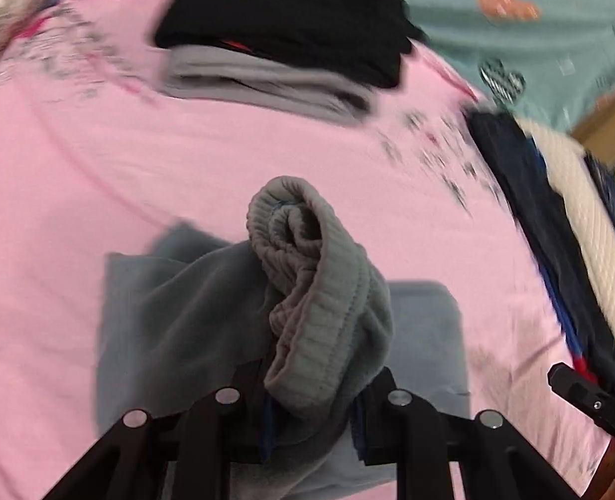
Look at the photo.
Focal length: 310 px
Input: Is the surface at (219, 45) or is the surface at (454, 457) the farther one from the camera? Reply in plain English.
Output: Between the surface at (219, 45) and the surface at (454, 457), the greater distance from the camera belongs to the surface at (219, 45).
Input: please estimate depth for the surface at (87, 333)
In cm, please. Reply in plain English.
Output: From the lens, the surface at (87, 333) is about 15 cm away.
Input: Compute the norm of the vector from the surface at (228, 228) to the surface at (387, 226). In cm, please. Reply in plain English.
Output: The segment joining the surface at (228, 228) and the surface at (387, 226) has a length of 15 cm.
Input: How far is the surface at (91, 110) from where the picture was taken (cm)? Reply in plain English.
Output: The surface at (91, 110) sits 22 cm from the camera.
Input: The surface at (87, 333) and the surface at (219, 45): distance (cm)? Reply in plain English.
Output: Measured point to point, the surface at (87, 333) and the surface at (219, 45) are 26 cm apart.
Input: How far off is the surface at (387, 226) from whoever took this picture (cm)? Reply in plain English.
Output: The surface at (387, 226) is at a depth of 29 cm.
Input: how far is the surface at (110, 73) from the surface at (454, 457) in real life
In cm, please. Reply in plain English.
Output: Taking depth into account, the surface at (454, 457) and the surface at (110, 73) are 39 cm apart.
Input: Depth estimate for the surface at (110, 73), please. In cm, please. Reply in plain English.
Output: The z-distance from the camera to the surface at (110, 73) is 24 cm.
